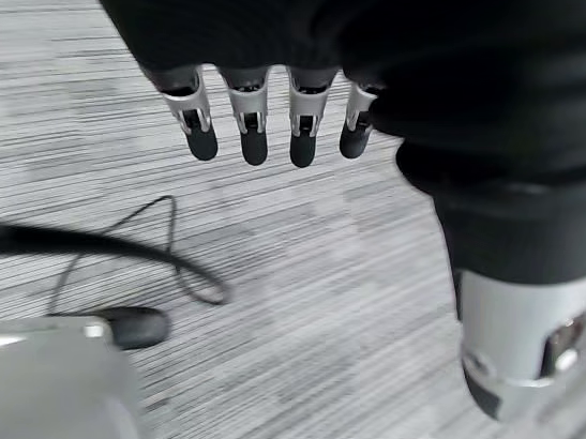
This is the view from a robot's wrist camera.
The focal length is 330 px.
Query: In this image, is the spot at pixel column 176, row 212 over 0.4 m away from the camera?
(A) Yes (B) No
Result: A
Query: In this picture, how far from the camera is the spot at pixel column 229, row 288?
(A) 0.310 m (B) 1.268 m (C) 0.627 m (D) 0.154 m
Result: C
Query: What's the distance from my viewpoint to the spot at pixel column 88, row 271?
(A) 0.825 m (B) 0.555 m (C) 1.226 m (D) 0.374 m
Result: B
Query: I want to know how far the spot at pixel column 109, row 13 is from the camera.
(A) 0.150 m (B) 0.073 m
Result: B
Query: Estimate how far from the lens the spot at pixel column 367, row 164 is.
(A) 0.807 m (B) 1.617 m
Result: A
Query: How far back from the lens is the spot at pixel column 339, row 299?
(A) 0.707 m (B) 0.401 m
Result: A
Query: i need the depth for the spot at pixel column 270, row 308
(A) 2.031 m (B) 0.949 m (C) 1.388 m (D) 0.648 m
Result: D
